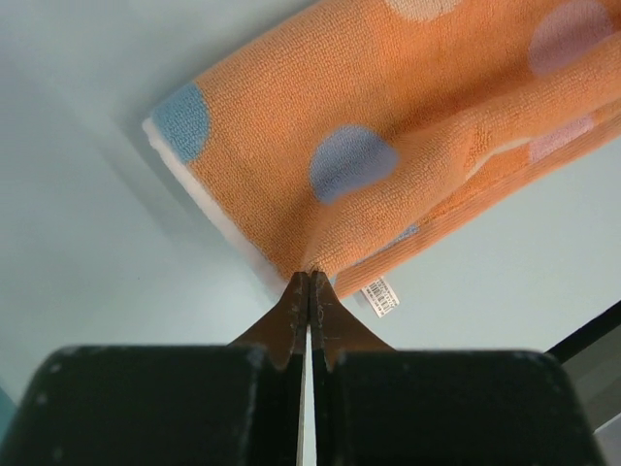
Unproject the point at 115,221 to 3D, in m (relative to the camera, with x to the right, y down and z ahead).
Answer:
(-0.085, -0.004, 0.166)

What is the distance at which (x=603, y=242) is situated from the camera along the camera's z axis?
252 millimetres

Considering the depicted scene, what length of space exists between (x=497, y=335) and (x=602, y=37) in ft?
0.630

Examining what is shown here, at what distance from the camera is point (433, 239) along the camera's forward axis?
19.1 cm

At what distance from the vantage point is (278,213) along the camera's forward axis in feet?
0.570

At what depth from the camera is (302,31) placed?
160 mm

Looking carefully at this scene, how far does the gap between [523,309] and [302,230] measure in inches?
7.38

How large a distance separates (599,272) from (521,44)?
0.182 m

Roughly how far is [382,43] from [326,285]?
114mm

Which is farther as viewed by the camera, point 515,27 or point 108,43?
point 515,27

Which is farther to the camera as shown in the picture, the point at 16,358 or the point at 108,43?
the point at 16,358

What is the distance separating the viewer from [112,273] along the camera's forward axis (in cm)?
17.4

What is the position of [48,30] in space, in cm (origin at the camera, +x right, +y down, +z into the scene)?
(-9.3, -7.2, 13.5)

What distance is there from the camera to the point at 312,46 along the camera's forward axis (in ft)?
0.531

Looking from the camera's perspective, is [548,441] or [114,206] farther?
[114,206]

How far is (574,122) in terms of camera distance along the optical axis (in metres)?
0.189

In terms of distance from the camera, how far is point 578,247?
24.7cm

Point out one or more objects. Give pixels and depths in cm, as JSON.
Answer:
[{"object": "small white label", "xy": [380, 296], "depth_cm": 22.1}]
